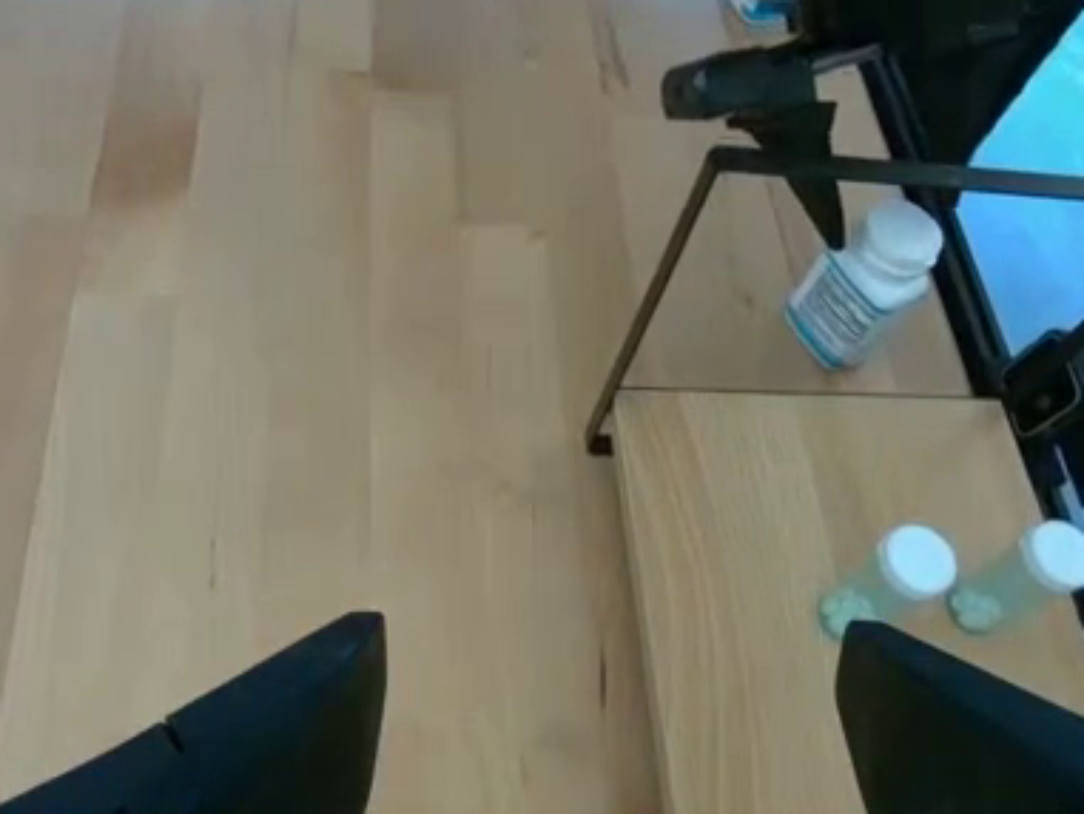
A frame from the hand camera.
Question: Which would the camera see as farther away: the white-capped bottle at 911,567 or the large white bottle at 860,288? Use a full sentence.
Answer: Checking the white-capped bottle at 911,567 against the large white bottle at 860,288, the farther from the camera turns out to be the large white bottle.

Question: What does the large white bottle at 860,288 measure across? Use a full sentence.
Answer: The physical width of the large white bottle at 860,288 comes out to 0.047 m.

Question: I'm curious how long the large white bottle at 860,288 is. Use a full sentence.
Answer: At full length, the large white bottle at 860,288 measures close to 0.087 m.

